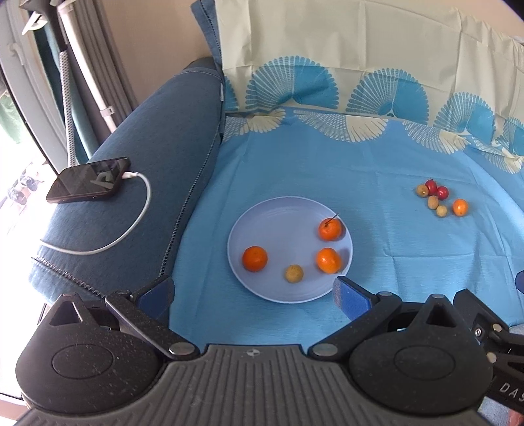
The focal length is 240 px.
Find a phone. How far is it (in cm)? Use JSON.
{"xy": [99, 179], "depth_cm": 29.7}
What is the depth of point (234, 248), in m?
0.389
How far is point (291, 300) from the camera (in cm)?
33.5
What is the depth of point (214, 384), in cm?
4.7
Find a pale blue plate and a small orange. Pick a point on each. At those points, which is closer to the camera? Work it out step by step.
Pale blue plate: at (282, 225), depth ≈ 42.2 cm
Small orange: at (255, 256), depth ≈ 36.1 cm
Depths: 36.1 < 42.2
Answer: small orange
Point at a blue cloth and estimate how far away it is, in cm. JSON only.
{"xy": [412, 253], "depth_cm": 36.4}
